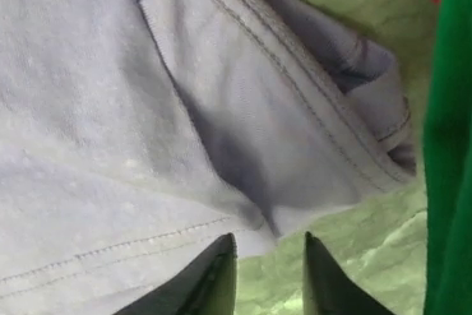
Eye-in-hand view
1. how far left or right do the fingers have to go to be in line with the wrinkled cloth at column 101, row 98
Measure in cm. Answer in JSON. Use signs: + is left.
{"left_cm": 4.8}
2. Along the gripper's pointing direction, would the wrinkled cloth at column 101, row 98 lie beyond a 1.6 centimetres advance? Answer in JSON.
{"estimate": true}
